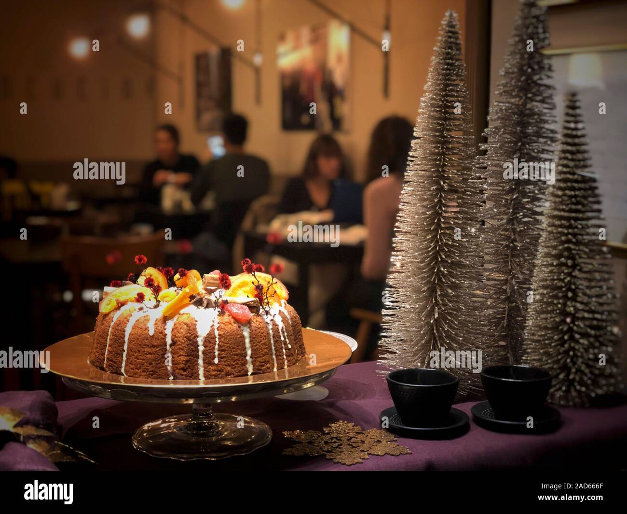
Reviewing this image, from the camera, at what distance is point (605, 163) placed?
1.01 m

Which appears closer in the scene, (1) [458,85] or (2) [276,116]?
(1) [458,85]

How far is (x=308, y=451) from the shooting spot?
921 mm

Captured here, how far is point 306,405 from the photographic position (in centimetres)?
109

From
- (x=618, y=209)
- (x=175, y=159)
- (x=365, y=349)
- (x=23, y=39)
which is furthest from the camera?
(x=23, y=39)

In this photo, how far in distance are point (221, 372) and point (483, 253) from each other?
433mm

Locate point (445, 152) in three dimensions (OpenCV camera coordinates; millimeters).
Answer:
(190, -149, 1089)

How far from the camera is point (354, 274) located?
2.90 m

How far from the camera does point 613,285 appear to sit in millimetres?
1031

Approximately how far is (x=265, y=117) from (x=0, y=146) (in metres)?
2.34

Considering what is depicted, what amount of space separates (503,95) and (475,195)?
151 mm

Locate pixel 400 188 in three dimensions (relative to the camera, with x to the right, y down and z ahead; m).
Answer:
(0.25, -0.20, 2.18)

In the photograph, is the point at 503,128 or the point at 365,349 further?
the point at 365,349

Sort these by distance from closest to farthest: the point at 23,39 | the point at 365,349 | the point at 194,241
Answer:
1. the point at 365,349
2. the point at 194,241
3. the point at 23,39

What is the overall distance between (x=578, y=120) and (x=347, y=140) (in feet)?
10.3

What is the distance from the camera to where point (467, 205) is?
1.10 m

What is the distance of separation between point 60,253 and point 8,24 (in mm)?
3874

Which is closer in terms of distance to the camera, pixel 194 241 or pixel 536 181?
pixel 536 181

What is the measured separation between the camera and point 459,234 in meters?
1.10

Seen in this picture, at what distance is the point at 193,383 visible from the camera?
2.92 feet

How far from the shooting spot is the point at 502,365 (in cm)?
103

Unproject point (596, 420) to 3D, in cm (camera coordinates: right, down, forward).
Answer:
(39, 22, 104)

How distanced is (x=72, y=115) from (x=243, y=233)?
124 inches
